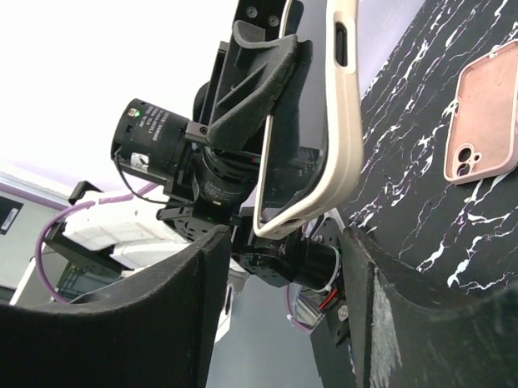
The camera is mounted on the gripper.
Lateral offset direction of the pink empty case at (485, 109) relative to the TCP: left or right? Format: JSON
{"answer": "right"}

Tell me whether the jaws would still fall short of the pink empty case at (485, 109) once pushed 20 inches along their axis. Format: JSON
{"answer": false}

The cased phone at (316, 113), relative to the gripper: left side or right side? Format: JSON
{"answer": "right"}

